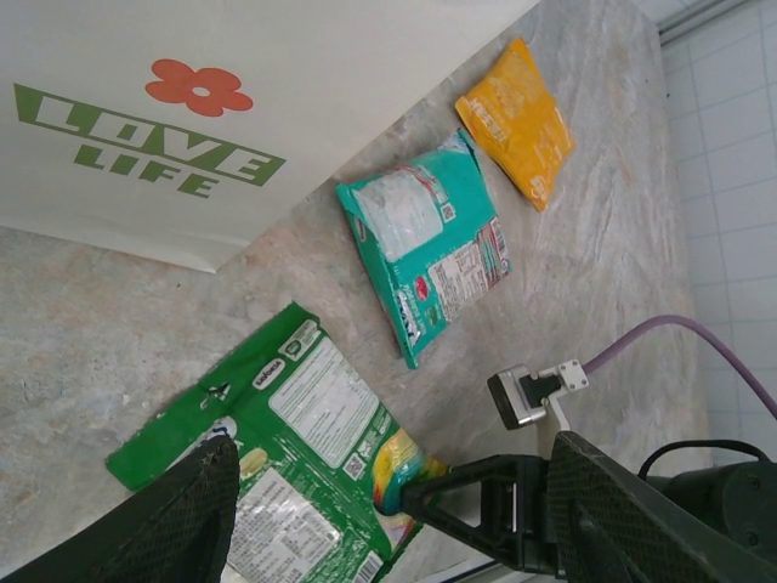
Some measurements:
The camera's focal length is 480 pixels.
- After a horizontal flip of this photo, the gripper would be on which side of the orange packet @ (508, 112): right or left?
- Right.
- Reading the photo row by row from the bottom, which of the green packet @ (421, 218) or the orange packet @ (508, 112) would you reach first?
- The green packet.
